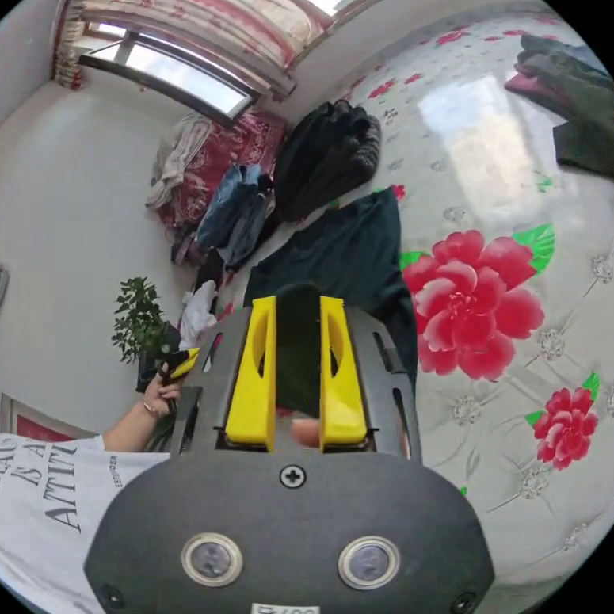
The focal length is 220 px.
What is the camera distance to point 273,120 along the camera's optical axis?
153.8 cm

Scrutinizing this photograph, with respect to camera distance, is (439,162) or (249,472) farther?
(439,162)

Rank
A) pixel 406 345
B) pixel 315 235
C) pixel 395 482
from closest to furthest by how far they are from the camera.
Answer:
pixel 395 482 → pixel 406 345 → pixel 315 235

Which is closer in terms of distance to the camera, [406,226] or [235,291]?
[406,226]

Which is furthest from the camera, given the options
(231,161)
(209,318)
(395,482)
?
(231,161)

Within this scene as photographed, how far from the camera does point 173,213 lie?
1.445 metres

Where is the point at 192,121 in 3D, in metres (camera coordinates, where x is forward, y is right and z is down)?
(1.224, -0.852, -1.461)

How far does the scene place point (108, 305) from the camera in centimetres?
124.6

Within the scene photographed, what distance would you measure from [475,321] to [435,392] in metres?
0.116

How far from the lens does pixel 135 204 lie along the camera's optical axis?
137.9 centimetres

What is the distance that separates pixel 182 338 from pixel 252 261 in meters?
0.583

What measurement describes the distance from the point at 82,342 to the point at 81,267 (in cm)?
57.1

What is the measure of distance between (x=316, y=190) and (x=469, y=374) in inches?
26.44

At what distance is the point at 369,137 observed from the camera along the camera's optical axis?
571 mm

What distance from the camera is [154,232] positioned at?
59.45 inches

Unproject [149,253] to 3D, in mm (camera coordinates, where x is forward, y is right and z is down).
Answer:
(1485, -1266, -433)

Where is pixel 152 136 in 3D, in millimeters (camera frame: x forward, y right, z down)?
(1373, -1384, -1600)

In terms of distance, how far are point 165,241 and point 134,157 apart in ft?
2.899

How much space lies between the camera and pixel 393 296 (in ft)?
1.251

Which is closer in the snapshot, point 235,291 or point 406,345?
point 406,345

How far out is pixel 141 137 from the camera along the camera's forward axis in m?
1.306

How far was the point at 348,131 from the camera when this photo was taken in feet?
1.805

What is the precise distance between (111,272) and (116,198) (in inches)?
25.02
